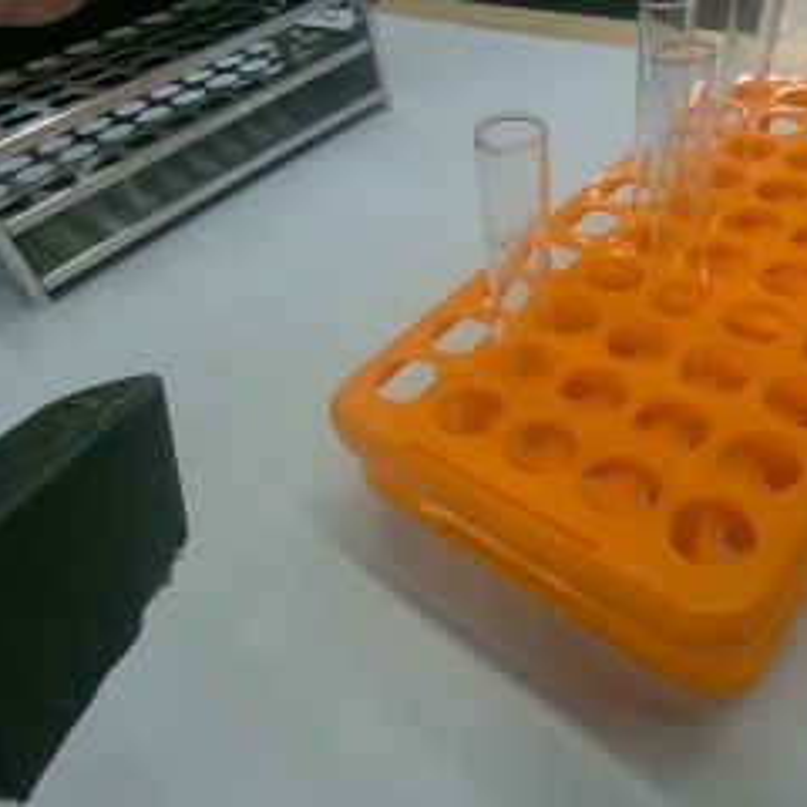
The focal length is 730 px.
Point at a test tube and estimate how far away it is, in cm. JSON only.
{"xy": [509, 132], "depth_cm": 15.1}
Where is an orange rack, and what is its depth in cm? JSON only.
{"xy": [647, 479], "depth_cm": 16.9}
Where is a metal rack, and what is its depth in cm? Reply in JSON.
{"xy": [55, 159], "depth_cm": 34.5}
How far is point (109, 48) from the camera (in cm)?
38.3
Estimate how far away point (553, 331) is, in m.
0.216
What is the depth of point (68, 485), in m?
0.068
